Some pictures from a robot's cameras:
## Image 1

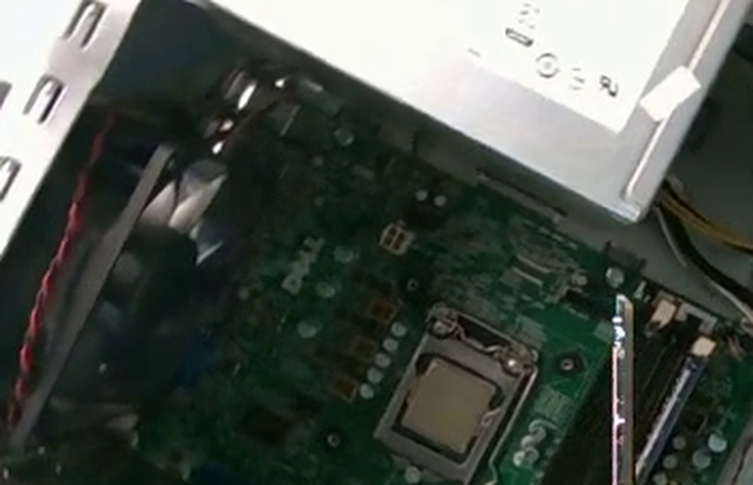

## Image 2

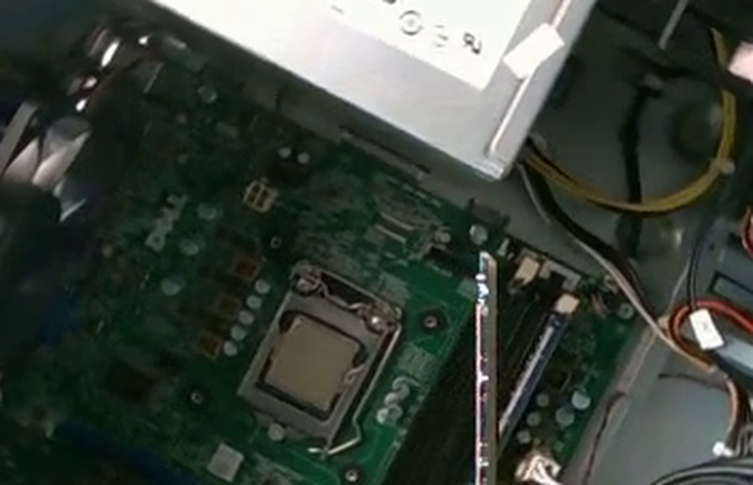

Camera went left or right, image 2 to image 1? Left
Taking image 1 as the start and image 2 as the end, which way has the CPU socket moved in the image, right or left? Left
